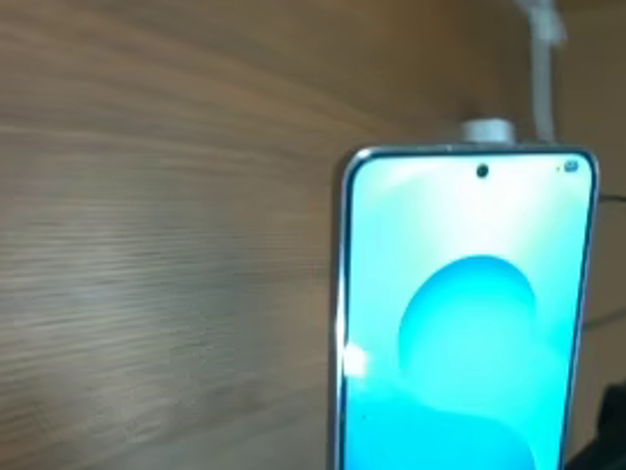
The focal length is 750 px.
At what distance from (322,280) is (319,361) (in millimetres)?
42

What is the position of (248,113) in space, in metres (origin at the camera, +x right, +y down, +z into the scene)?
(-0.028, -0.055, 0.344)

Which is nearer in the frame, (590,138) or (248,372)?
(248,372)

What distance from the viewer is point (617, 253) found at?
0.958 metres

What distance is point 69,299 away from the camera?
0.805 ft

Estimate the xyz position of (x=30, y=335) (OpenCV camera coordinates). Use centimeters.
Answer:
(-8.5, 3.1, 23.2)

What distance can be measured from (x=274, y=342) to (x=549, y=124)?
0.695 metres

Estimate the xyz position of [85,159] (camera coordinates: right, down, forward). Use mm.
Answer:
(-75, -25, 257)

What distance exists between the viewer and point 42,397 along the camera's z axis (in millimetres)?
233

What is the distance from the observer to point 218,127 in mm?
324

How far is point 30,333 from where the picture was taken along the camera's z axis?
0.232 m

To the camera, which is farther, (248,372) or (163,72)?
(248,372)

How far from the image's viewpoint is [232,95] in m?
0.334

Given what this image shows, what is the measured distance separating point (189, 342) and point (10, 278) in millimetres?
84

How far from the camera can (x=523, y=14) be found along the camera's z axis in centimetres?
85.3

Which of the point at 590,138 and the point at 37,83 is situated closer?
the point at 37,83

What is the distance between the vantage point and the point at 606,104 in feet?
3.172

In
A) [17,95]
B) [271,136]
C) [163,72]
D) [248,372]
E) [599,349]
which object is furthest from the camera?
[599,349]

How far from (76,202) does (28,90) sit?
3.8 cm

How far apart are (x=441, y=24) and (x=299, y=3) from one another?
0.234 metres

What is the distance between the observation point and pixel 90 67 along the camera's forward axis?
26.3 centimetres

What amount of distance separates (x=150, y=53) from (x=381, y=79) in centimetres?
21.8

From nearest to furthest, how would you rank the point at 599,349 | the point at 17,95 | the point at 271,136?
1. the point at 17,95
2. the point at 271,136
3. the point at 599,349
